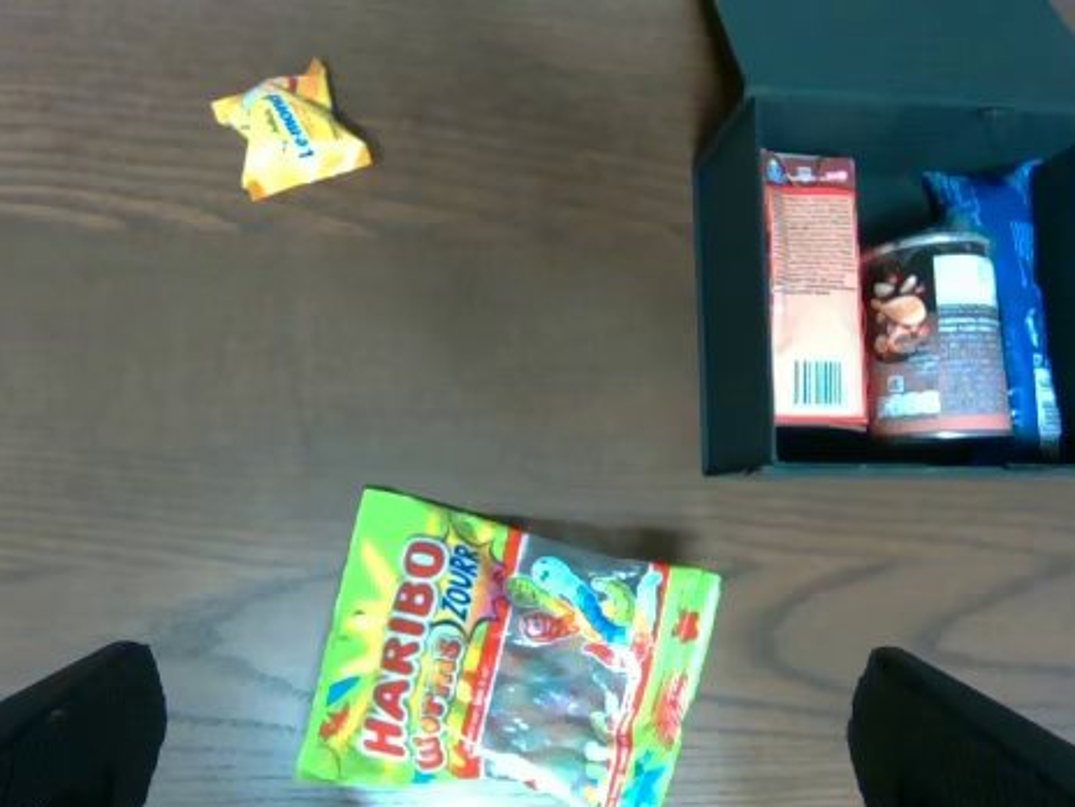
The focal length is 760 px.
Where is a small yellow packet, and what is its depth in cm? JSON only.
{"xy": [306, 149], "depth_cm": 38.0}
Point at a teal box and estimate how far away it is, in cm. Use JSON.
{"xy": [909, 84], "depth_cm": 37.2}
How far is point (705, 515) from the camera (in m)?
0.413
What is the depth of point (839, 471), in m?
0.335
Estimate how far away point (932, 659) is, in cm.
41.4
